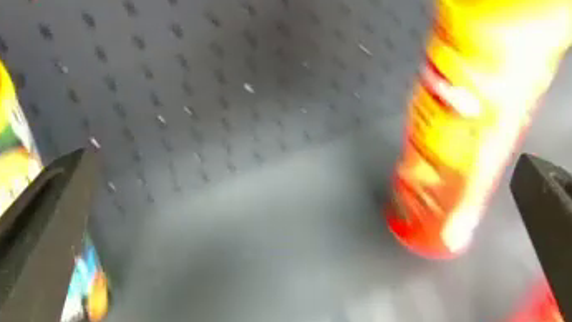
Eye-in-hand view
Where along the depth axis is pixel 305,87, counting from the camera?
46.9 centimetres

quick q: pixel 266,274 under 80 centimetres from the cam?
yes

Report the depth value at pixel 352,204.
45.6 centimetres

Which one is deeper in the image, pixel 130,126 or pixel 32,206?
pixel 130,126

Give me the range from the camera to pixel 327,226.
44.3 centimetres

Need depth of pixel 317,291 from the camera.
40.4 centimetres

